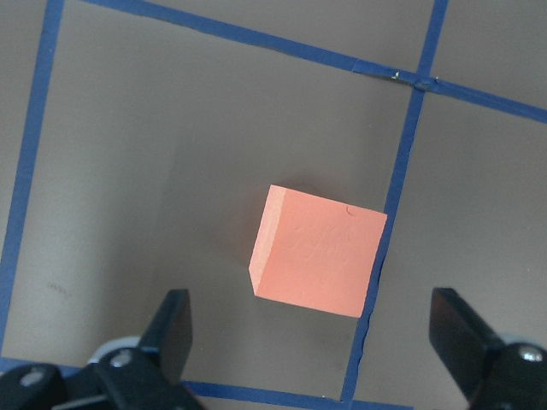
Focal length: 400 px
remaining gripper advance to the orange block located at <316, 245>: 0.060 meters.
